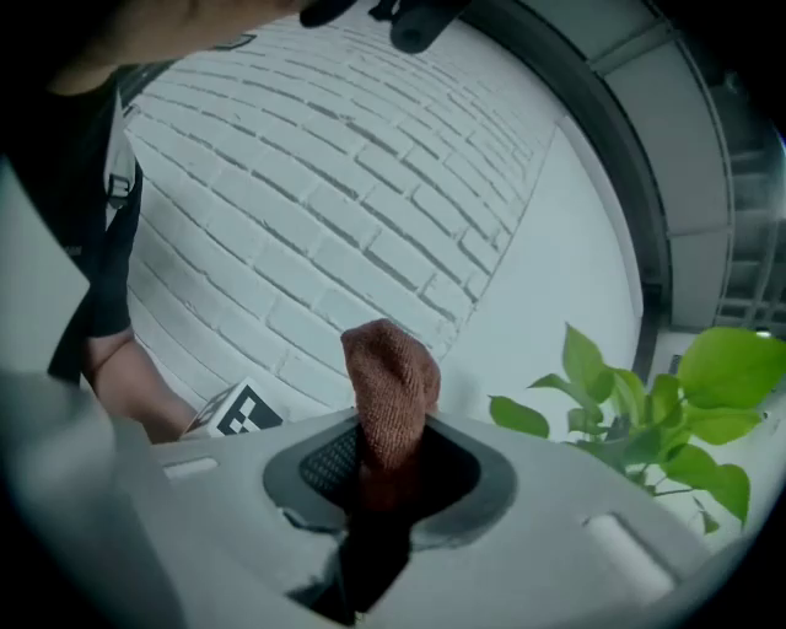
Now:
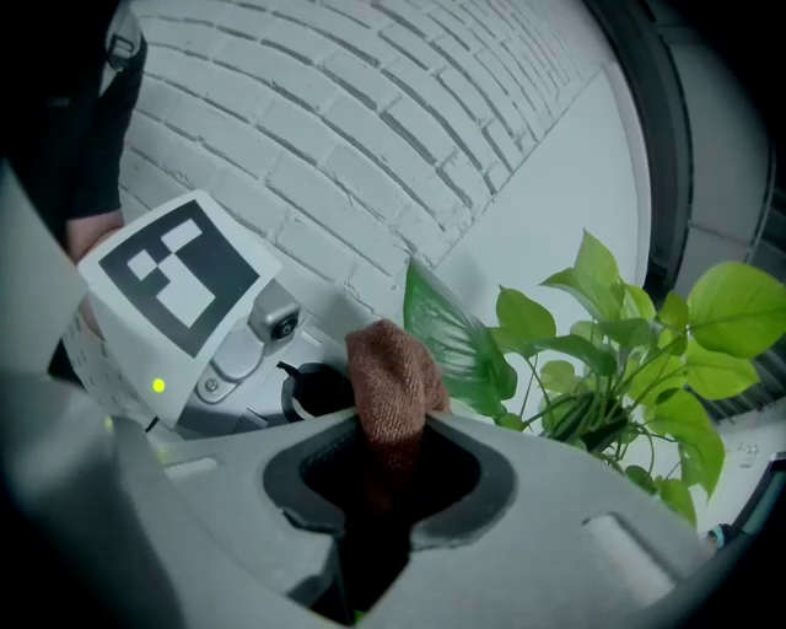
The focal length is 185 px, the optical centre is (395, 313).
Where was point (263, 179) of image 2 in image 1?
[264, 320]
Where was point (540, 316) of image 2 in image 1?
[532, 418]
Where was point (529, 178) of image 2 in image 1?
[508, 275]
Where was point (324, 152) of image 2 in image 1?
[316, 296]
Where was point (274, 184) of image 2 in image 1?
[274, 325]
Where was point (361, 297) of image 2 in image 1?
hidden
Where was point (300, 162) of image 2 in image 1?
[295, 305]
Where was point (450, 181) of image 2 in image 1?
[431, 303]
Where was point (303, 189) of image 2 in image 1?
[300, 330]
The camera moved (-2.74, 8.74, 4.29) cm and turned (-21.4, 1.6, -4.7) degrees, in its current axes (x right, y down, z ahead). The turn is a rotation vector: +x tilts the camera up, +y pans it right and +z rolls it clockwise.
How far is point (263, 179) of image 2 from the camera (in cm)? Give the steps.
In image 1: (264, 320)
Lens distortion: too large to triangulate
Estimated depth ≈ 19.3 cm
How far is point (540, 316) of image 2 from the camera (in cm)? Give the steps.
In image 1: (532, 418)
Lens distortion: too large to triangulate
Estimated depth ≈ 26.1 cm
